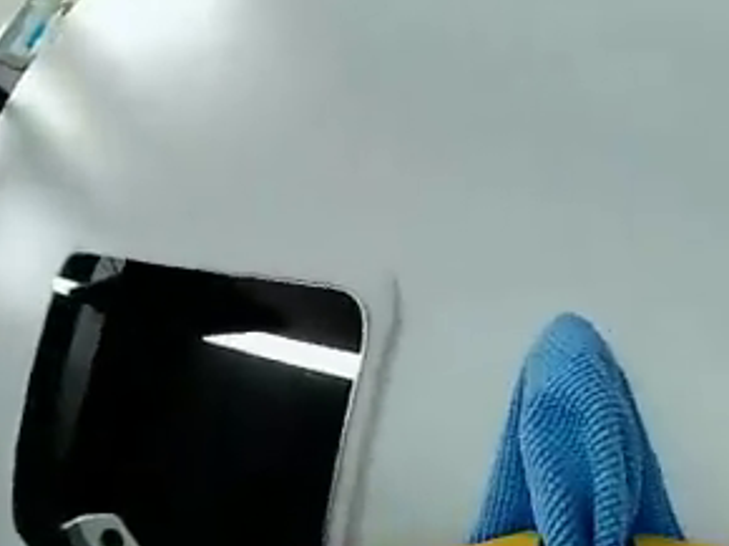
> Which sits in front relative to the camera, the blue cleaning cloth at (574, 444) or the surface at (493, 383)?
The blue cleaning cloth at (574, 444).
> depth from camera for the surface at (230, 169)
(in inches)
Roughly 9 inches.
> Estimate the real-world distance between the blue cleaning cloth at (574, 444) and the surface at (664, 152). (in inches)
Roughly 4 inches.
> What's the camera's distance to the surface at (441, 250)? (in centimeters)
Roughly 16 centimeters.
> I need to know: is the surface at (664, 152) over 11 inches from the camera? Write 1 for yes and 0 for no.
0
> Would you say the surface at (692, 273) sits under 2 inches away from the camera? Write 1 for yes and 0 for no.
0
